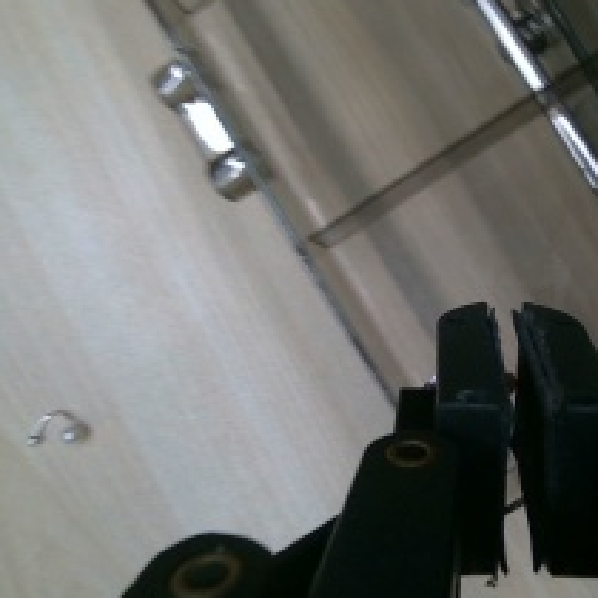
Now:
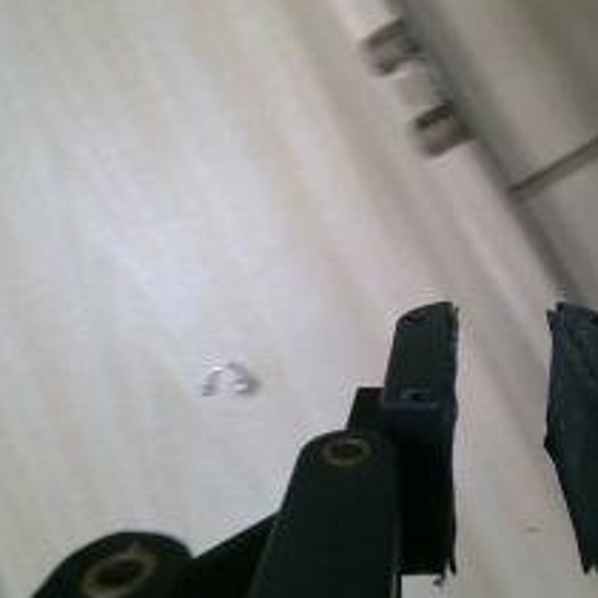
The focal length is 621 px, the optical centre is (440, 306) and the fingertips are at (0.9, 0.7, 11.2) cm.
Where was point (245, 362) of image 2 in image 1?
[73, 409]
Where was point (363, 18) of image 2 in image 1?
[160, 46]
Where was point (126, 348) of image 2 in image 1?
out of view
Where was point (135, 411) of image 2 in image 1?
out of view
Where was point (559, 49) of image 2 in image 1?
[394, 66]
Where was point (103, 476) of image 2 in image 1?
out of view
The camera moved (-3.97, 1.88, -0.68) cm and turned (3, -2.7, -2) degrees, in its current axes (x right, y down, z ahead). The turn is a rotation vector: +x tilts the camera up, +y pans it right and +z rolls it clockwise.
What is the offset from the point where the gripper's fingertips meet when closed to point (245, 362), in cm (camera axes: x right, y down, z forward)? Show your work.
Same point in image 1: (73, 409)
Lens distortion: small
Without the rotation = (73, 409) rotated by (-3, 2.7, 2) degrees = (104, 427)
Parallax in x = 104 − 245 = -141 px
Pixels from centre = 104 − 440 = -336 px
Depth = (focal length × move right − pixels from centre × move ahead) ÷ parallax = (621 × (-3.97) − (-336) × (-0.68)) ÷ (-141) = (-2465.37 − 228.48) ÷ (-141) = -2693.85 ÷ (-141) = 19.1 cm
Right of the camera = (x − centre x) × depth ÷ focal length = (245 − 440) × 19.1 ÷ 621 = -6.0 cm
Down from the camera = (y − centre y) × depth ÷ focal length = (362 − 306) × 19.1 ÷ 621 = 1.7 cm
Offset = (right, down, depth) − fingertips = (-6.0, 1.7, 19.1) − (0.9, 0.7, 11.2) = (-6.9, 1.0, 7.9) cm
Between the fingers? no
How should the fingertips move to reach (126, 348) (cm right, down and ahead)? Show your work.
Same point in image 1: out of view, so can't triangulate
Depth by eye ≈ 19.2 cm
Right of the camera = (x − centre x) × depth ÷ focal length = (126 − 440) × 19.2 ÷ 621 = -9.7 cm
Down from the camera = (y − centre y) × depth ÷ focal length = (348 − 306) × 19.2 ÷ 621 = 1.3 cm
Offset = (right, down, depth) − fingertips = (-9.7, 1.3, 19.2) − (0.9, 0.7, 11.2) = (-10.6, 0.6, 8.0) cm
Between the fingers? no
